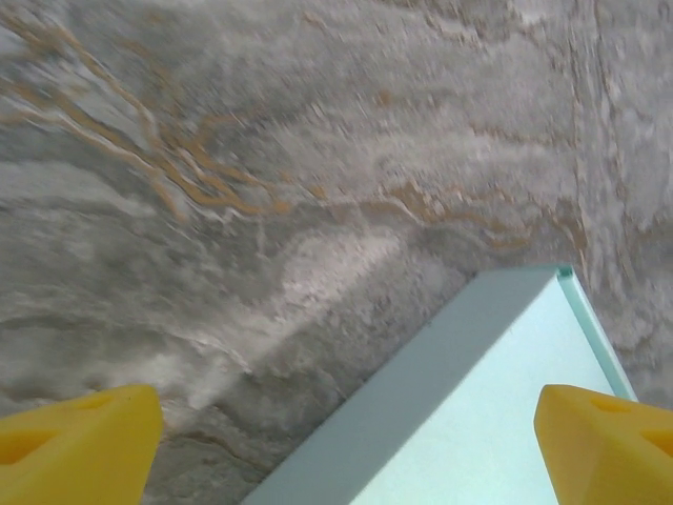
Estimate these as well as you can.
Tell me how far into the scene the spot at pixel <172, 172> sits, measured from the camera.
Maybe 5.0 in.
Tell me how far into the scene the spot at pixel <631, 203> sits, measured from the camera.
Maybe 9.3 in.
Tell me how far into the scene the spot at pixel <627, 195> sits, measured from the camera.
Maybe 9.3 in.
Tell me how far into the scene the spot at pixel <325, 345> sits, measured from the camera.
Maybe 5.7 in.
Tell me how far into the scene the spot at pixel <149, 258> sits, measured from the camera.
Maybe 4.8 in.
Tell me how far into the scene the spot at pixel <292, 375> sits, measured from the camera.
Maybe 5.5 in.
